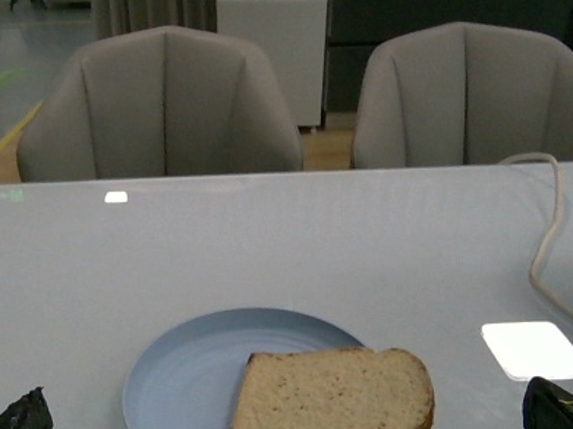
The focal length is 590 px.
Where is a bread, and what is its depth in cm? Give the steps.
Location: (327, 407)
Edges: (233, 413), (434, 400)
Size in pixels = sqrt((434 - 233)**2 + (413 - 400)**2) = 201 px
Real size ~ 13.6 cm
Distance = focal length * real size / size in pixels = 590 * 13.6 / 201 = 39.9 cm
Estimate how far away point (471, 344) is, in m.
0.506
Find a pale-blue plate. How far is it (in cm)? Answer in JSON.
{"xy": [182, 394], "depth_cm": 46.0}
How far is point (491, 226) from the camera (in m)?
0.697
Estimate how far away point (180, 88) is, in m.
1.016
